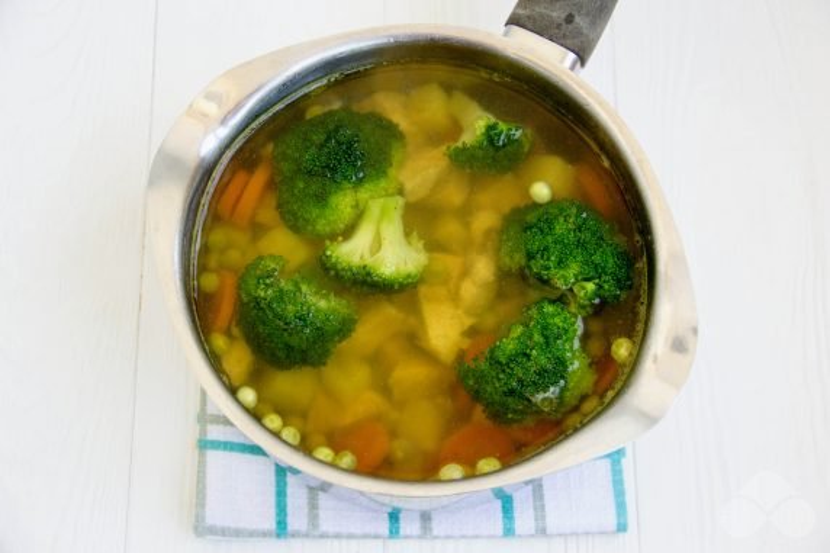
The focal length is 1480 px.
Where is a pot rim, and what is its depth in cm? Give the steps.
Pixel: (260, 95)
Endpoints: (164, 142), (687, 369)
Apparent size = √((687 - 164)² + (369 - 142)²) = 570 px
Real size ≈ 19.9 cm
Depth = focal length × real size / apparent size = 1480 × 19.9 / 570 = 51.7 cm
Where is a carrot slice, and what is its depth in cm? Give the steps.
Pixel: (476, 444)
Endpoints: (441, 450), (510, 439)
Apparent size = √((510 - 441)² + (450 - 439)²) = 70 px
Real size ≈ 2.5 cm
Depth = focal length × real size / apparent size = 1480 × 2.5 / 70 = 52.9 cm
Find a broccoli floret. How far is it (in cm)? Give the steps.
Pixel: (531, 367)
Endpoints: (482, 405), (581, 330)
Apparent size = √((581 - 482)² + (405 - 330)²) = 124 px
Real size ≈ 4.4 cm
Depth = focal length × real size / apparent size = 1480 × 4.4 / 124 = 52.5 cm
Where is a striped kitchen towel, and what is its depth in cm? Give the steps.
Pixel: (347, 513)
Endpoints: (199, 489), (626, 513)
Apparent size = √((626 - 199)² + (513 - 489)²) = 428 px
Real size ≈ 16.7 cm
Depth = focal length × real size / apparent size = 1480 × 16.7 / 428 = 57.7 cm
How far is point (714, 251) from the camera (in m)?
0.624
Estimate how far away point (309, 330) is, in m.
0.531
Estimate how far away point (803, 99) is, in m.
0.648
